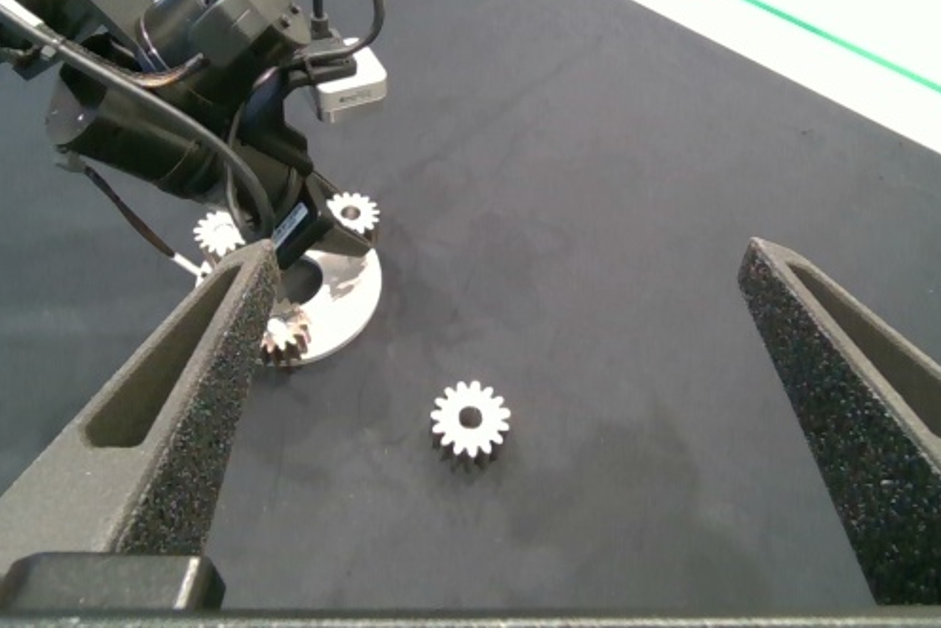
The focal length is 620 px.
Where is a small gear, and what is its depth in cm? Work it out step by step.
Pixel: (471, 416)
Endpoints: (470, 384), (470, 463)
Apparent size = 463 − 384 = 79 px
Actual size ≈ 5.1 cm
Depth = focal length × actual size ÷ apparent size = 620 × 5.1 ÷ 79 = 40.0 cm
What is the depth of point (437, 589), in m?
0.368
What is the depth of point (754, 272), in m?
0.121
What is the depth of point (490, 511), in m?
0.394
